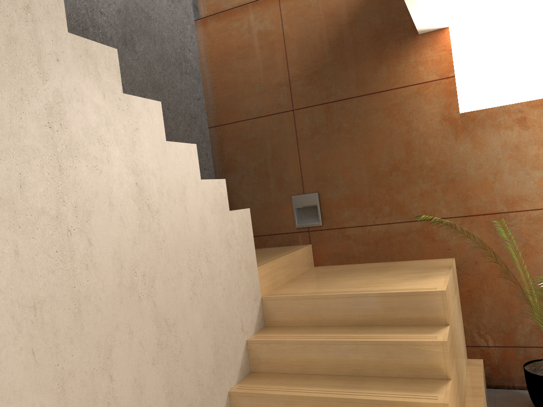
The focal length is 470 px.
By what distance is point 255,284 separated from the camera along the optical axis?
9.12 ft

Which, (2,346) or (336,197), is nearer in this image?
(2,346)

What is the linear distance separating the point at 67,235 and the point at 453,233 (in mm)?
2376

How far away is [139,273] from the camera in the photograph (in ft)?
6.15

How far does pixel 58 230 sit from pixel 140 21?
230 centimetres

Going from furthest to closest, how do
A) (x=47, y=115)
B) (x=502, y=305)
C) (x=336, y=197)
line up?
(x=336, y=197) > (x=502, y=305) > (x=47, y=115)

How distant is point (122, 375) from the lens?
5.67 ft

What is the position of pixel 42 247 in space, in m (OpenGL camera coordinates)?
(-0.72, -0.14, -1.48)

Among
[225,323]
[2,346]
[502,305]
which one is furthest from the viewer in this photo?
[502,305]

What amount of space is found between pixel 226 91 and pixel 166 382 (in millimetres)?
2635

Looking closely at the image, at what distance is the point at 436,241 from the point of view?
3360 millimetres

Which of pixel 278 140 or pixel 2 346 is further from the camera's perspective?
pixel 278 140

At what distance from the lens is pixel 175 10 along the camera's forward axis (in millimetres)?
3795

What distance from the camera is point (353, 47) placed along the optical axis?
3.51m

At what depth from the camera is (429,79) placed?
3313 millimetres

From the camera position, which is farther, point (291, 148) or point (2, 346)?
point (291, 148)

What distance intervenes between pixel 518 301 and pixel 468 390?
2.45 ft

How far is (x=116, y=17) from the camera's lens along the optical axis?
10.3ft

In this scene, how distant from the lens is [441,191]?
332 centimetres

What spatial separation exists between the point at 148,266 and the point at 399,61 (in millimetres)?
2410

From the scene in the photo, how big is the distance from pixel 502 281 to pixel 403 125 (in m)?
1.27

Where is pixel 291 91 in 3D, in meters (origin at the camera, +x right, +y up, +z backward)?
(0.16, 0.89, -3.73)

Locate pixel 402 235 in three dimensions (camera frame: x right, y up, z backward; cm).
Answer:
(96, -24, -346)
